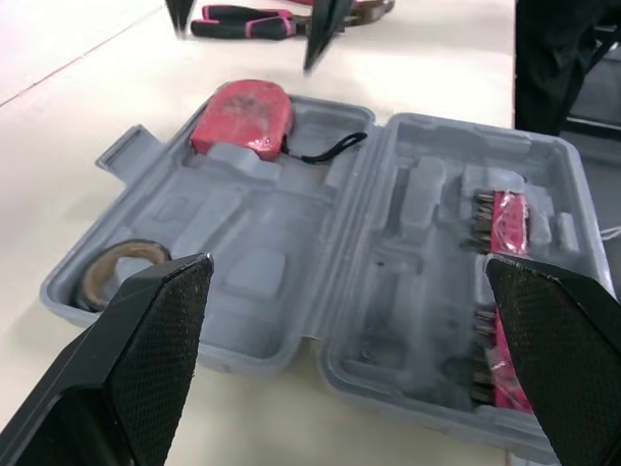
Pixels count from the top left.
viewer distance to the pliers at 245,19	0.428 meters
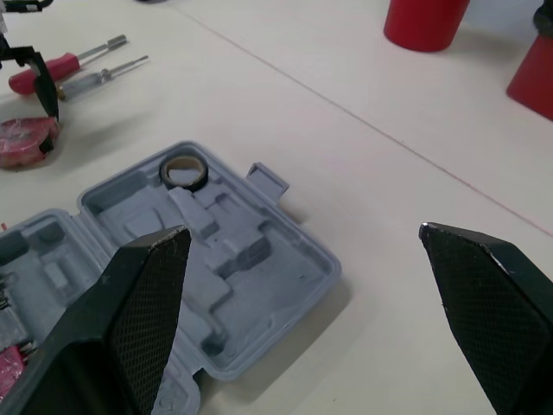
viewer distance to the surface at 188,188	0.306 meters
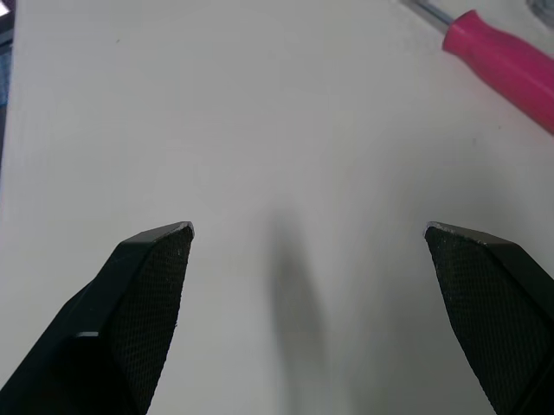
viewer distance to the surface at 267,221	0.161 meters
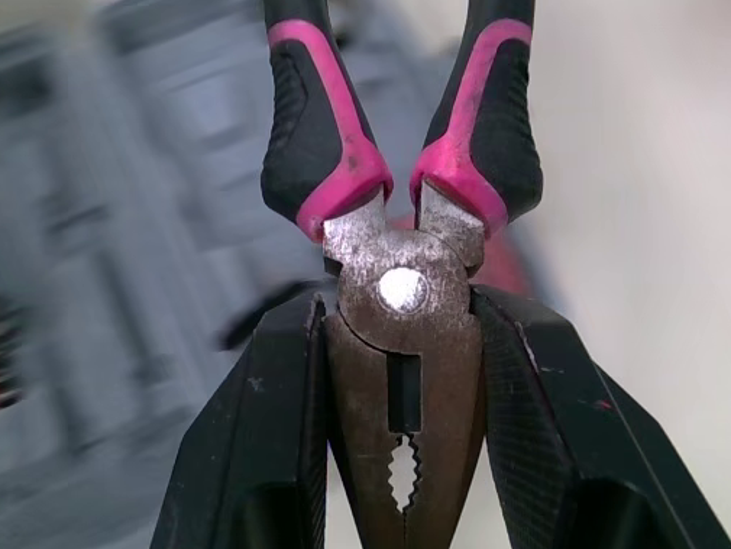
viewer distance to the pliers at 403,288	0.087 meters
